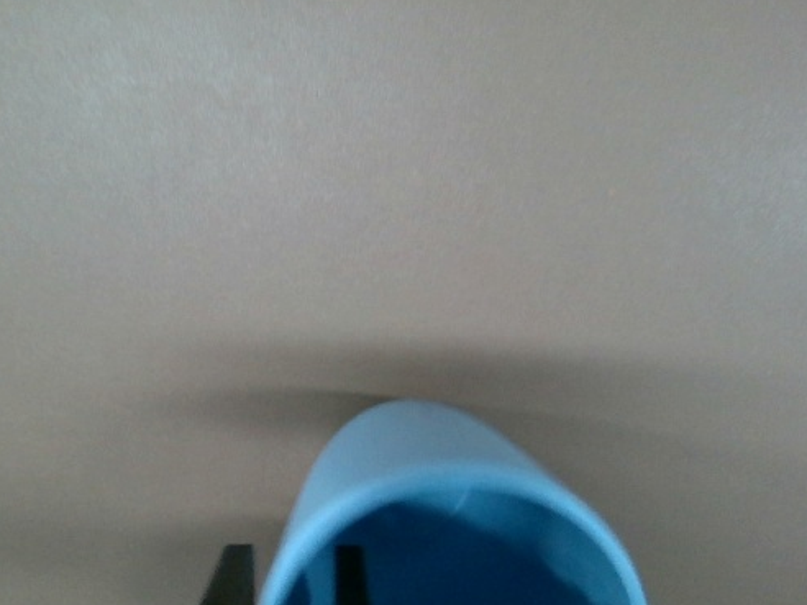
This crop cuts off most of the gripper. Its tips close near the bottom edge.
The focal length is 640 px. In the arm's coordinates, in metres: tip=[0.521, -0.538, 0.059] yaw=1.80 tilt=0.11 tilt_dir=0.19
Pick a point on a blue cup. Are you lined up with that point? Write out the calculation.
Blue cup: pixel (478, 541)
Going straight down, the gripper lands at: (291, 583)
Gap right in the image ≈ 0.058 m
Gap up in the image ≈ -0.012 m, ignoring height (the point only appears above the landing spot because of the viewpoint)
Image right, in the arm's axes = (cos(yaw), sin(yaw)) = (cos(1.80), sin(1.80)) = (-0.227, 0.974)
Image up, in the arm's axes = (-sin(yaw), cos(yaw)) = (-0.974, -0.227)
Move = gap right × image right + gap up × image up = 0.058 × (-0.227, 0.974) + (-0.012) × (-0.974, -0.227) = (-0.001, 0.059) m
Goal = tip + move = (0.521, -0.538) + (-0.001, 0.059) = (0.520, -0.479) m
Length of the move = √((-0.001)² + 0.059²) = 0.059 m
Lined up (within 0.02 m)? 0.059 ≥ 0.02, so no
